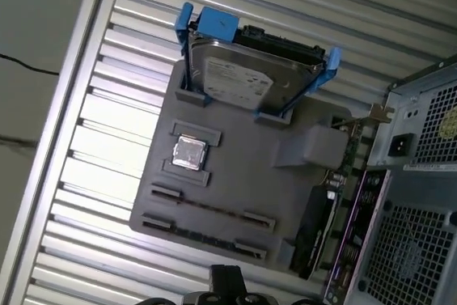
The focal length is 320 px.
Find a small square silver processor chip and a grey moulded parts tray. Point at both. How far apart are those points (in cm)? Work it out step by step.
Small square silver processor chip: at (188, 149), depth ≈ 35.6 cm
Grey moulded parts tray: at (215, 193), depth ≈ 36.8 cm
Offset in the image plane ≈ 5.8 cm
Depth offset = 36.8 - 35.6 = 1.2 cm
Straight-line distance = sqrt(offset in the image plane^2 + depth offset^2) = sqrt(5.8^2 + 1.2^2) = 5.9 cm
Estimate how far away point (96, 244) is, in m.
0.376
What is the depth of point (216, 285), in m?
0.133
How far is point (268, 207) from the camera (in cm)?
37.0
